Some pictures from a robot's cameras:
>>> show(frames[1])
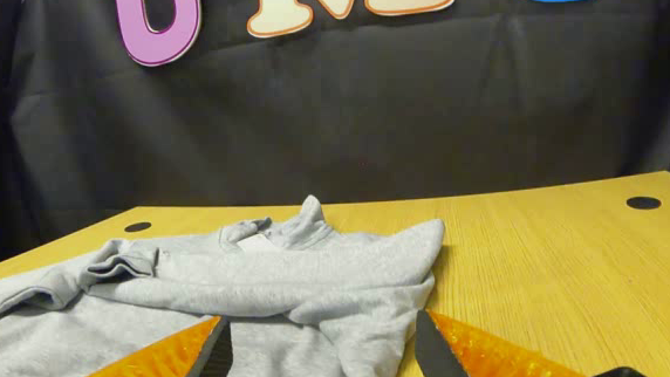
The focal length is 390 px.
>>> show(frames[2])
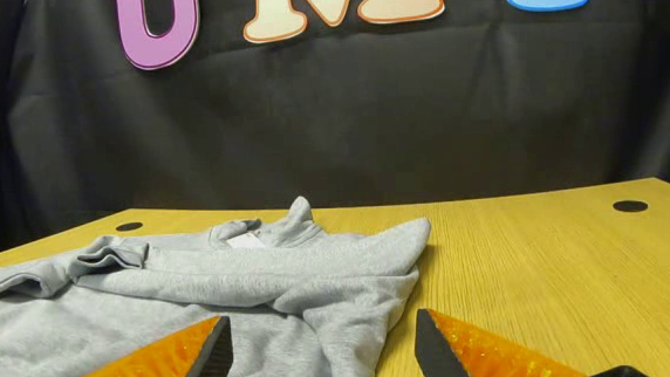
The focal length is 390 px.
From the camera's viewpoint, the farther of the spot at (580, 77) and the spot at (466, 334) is the spot at (580, 77).
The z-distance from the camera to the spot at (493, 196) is 0.62 m.
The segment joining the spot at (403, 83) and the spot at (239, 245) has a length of 0.39 m.
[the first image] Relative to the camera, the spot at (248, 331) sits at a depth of 0.29 m.
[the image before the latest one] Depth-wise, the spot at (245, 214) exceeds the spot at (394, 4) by 0.14 m.
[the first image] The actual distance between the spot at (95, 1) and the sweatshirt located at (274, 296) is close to 0.90 m.
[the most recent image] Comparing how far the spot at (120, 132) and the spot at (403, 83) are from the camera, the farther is the spot at (120, 132).
